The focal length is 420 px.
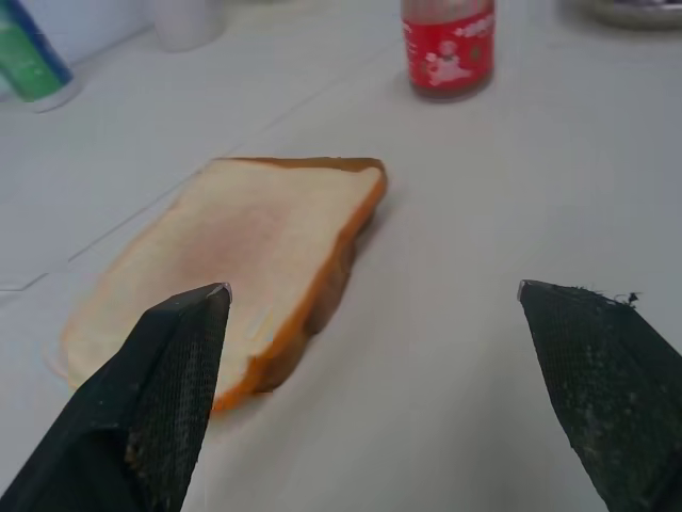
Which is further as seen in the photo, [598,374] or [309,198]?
[309,198]

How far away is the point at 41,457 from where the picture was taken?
0.181 ft

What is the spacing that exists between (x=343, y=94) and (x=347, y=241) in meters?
0.186

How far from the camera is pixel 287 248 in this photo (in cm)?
19.4

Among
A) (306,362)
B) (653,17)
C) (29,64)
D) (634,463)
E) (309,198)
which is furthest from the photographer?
(29,64)

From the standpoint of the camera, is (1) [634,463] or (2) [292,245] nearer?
(1) [634,463]

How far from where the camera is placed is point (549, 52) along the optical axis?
0.998 feet

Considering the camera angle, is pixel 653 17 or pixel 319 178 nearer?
pixel 319 178

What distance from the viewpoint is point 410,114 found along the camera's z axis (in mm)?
293

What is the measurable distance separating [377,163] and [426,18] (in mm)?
104

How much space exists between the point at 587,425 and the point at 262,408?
0.128 meters

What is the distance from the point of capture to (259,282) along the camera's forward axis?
18.3 cm

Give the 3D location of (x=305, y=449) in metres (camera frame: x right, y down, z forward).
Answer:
(-0.013, 0.070, 0.155)

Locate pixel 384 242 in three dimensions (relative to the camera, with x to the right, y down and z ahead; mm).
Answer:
(23, -9, 220)

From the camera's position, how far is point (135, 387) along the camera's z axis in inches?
2.37

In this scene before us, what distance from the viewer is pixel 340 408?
0.163 metres

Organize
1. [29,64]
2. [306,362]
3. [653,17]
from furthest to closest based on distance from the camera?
[29,64], [653,17], [306,362]

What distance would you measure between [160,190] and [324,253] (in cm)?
18.1

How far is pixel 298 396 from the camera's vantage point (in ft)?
0.566

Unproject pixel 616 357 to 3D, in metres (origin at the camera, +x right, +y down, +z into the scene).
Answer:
(0.045, 0.016, 0.068)

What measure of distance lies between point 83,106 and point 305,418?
0.477 metres

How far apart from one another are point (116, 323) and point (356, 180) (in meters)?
0.128

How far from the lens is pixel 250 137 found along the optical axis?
1.073 ft
